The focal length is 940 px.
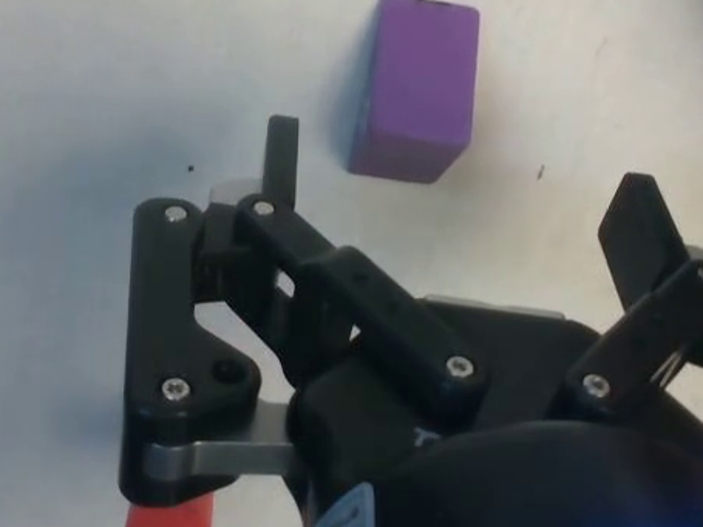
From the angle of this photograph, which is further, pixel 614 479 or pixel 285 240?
pixel 285 240

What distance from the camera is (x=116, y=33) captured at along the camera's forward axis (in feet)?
0.904

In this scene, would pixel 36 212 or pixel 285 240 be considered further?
pixel 36 212

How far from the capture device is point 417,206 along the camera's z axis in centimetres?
31.3

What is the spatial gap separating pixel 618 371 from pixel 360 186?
0.582ft

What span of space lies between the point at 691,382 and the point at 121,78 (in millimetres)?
254

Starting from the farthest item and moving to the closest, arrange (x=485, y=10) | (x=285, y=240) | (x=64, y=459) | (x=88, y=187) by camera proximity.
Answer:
(x=64, y=459) → (x=88, y=187) → (x=485, y=10) → (x=285, y=240)

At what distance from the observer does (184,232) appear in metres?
0.174

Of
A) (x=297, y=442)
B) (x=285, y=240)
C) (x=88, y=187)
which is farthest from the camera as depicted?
(x=88, y=187)

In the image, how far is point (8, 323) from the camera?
0.335 m

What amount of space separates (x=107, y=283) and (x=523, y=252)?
14.4 cm

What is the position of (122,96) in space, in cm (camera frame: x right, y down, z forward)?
(-7.0, -5.1, 28.7)

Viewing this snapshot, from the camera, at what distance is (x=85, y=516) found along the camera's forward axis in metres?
0.396

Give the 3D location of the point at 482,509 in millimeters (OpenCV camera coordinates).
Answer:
(15, 29, 110)

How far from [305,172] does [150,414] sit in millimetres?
176

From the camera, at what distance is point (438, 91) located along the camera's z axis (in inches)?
10.47

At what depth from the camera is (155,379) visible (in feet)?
0.463

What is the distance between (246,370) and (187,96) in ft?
0.523

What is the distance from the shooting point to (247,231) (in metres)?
0.175

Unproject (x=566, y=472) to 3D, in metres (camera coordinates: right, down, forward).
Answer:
(0.026, 0.025, 0.113)

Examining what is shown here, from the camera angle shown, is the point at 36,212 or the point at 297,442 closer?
the point at 297,442

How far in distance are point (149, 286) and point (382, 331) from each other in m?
0.043

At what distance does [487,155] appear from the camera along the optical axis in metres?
0.303
